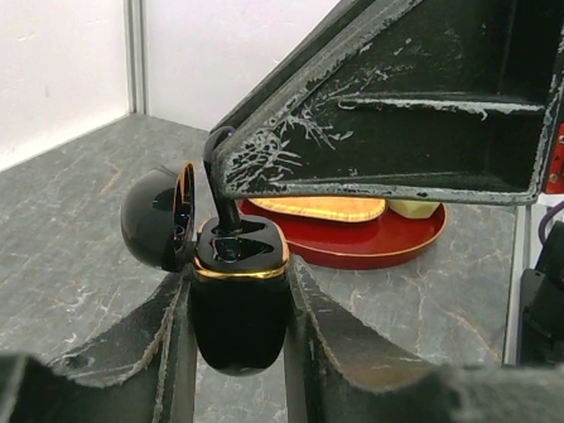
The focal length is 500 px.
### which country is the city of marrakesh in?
morocco

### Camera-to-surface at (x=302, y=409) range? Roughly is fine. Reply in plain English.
The camera is separated from the surface at (x=302, y=409) by 102 millimetres.

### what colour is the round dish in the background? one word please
red

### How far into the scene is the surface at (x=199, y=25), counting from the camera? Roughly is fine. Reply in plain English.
The z-distance from the camera to the surface at (x=199, y=25) is 879 millimetres.

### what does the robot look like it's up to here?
it seems to be putting a small black piece into a glossy black case, or taking it out.

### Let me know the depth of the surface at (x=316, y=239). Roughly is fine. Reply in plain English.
The range from the camera to the surface at (x=316, y=239) is 631 millimetres.

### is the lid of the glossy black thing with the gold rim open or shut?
its lid is open.

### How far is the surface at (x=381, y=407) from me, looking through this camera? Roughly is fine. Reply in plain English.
Measured from the camera, the surface at (x=381, y=407) is 45 millimetres away.

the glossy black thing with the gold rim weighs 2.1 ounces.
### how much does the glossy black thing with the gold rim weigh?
it weighs 2.1 ounces.

